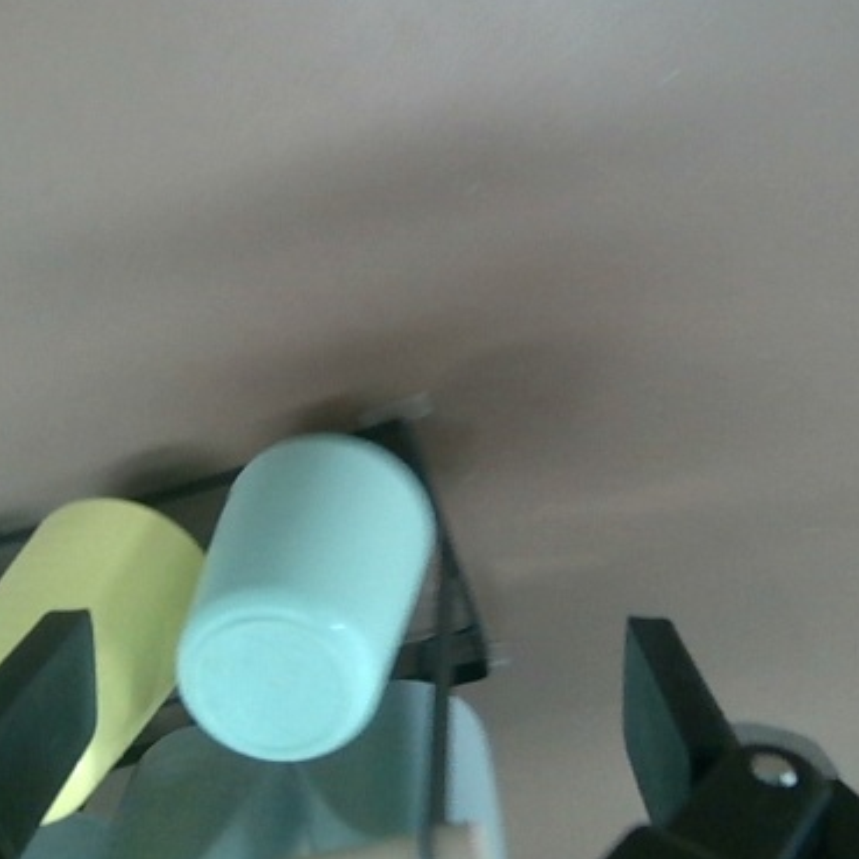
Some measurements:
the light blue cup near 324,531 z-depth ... 0.274 m
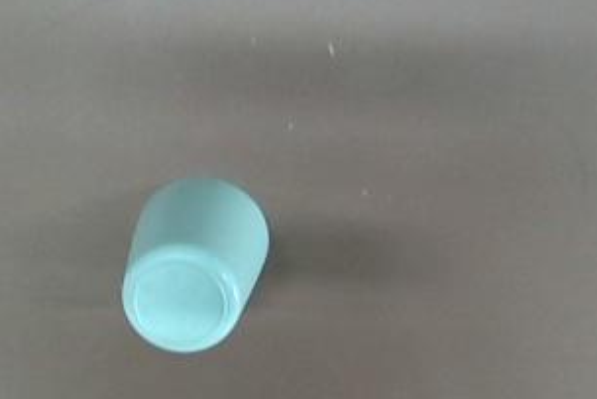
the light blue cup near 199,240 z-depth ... 0.360 m
